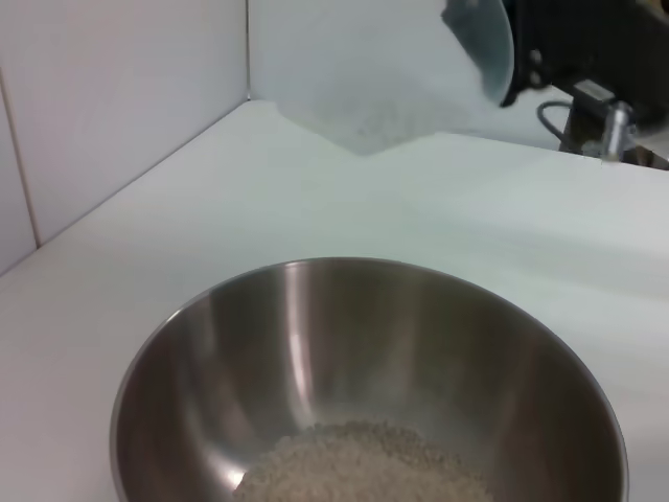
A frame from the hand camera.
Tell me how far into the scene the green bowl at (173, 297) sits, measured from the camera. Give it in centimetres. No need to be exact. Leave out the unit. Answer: no green bowl in this image
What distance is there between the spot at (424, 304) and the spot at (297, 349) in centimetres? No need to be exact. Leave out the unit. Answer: 8
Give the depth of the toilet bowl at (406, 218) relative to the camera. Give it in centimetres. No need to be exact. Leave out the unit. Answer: can't see any toilet bowl
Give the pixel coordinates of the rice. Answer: (361, 465)
